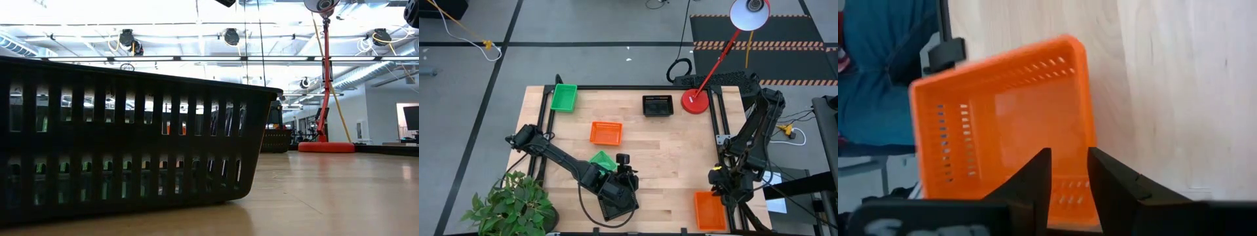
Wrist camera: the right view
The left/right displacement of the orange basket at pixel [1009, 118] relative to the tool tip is 0.051 meters to the left.
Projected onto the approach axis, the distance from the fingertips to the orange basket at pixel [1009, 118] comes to 0.111 meters.
